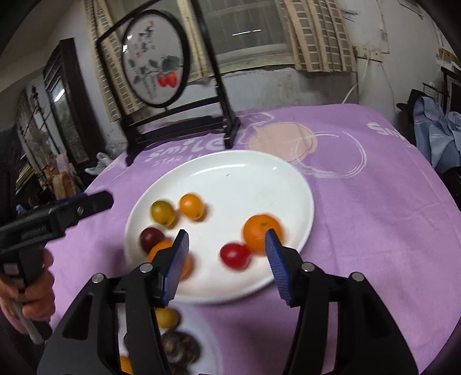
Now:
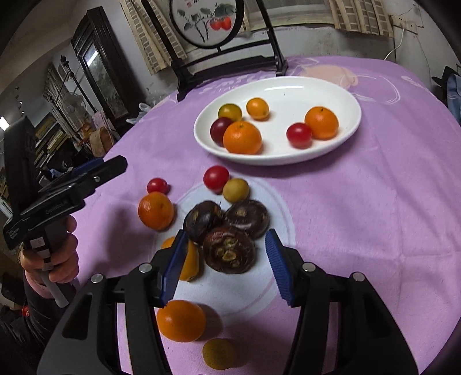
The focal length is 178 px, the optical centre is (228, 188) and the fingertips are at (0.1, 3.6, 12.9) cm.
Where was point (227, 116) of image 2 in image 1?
[157, 220]
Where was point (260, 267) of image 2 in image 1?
out of view
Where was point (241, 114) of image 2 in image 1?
[174, 212]
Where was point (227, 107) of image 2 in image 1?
[159, 205]
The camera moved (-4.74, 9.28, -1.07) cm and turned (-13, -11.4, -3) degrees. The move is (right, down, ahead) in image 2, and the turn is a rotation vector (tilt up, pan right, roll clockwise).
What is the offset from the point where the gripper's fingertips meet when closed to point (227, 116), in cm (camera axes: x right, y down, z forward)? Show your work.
Match in image 1: (157, 220)
Lens distortion: too large to triangulate
Depth ≈ 25.1 cm
Right of the camera ≈ -0.2 cm
Down from the camera ≈ -10.8 cm
Offset = (right, down, depth) − fingertips = (-0.2, -10.8, 25.1) − (0.1, 3.6, 12.9) = (-0.3, -14.4, 12.2) cm
Between the fingers? no
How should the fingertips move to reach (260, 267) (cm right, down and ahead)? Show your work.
Match in image 1: out of view, so can't triangulate
Depth ≈ 13.6 cm
Right of the camera ≈ 2.7 cm
Down from the camera ≈ 6.6 cm
Offset = (right, down, depth) − fingertips = (2.7, 6.6, 13.6) − (0.1, 3.6, 12.9) = (2.6, 3.0, 0.7) cm
Between the fingers? no
